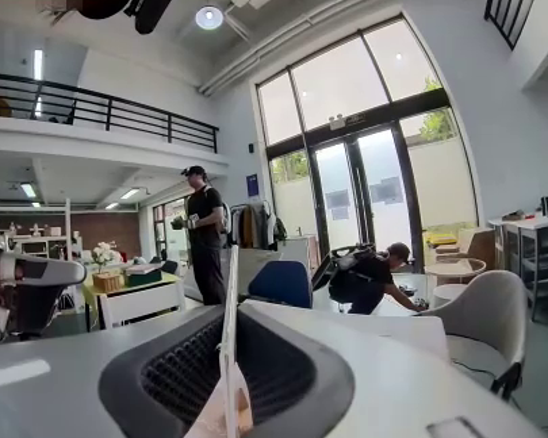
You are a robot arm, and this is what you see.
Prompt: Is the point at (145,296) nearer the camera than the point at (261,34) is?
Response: yes

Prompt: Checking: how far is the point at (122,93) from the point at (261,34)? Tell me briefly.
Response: Looks like 10.6 ft.

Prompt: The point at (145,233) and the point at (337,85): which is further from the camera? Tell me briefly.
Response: It would be the point at (145,233).

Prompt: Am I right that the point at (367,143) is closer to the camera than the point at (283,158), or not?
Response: yes

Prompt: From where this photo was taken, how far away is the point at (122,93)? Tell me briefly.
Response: Around 9.4 ft.

